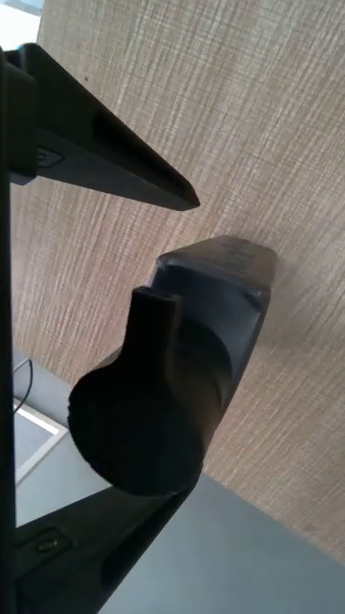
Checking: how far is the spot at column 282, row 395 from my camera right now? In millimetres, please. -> Around 192 mm
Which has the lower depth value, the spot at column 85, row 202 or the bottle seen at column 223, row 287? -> The bottle seen at column 223, row 287
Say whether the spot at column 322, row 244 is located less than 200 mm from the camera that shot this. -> Yes
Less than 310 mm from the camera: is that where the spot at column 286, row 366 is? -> Yes
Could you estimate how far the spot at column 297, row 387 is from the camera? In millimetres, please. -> Around 187 mm
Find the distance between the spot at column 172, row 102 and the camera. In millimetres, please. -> Around 166 mm
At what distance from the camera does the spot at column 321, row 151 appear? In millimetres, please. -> Around 151 mm
